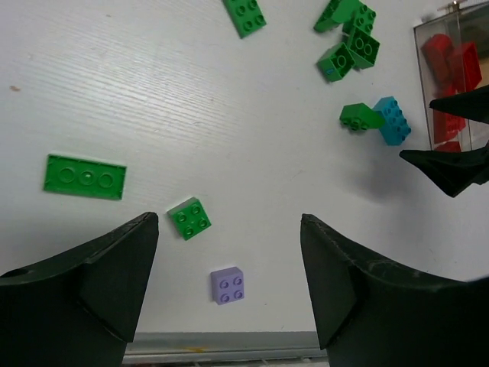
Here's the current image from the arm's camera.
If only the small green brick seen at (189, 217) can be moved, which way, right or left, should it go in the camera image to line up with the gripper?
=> right
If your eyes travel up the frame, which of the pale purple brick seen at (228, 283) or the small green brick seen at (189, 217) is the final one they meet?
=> the small green brick
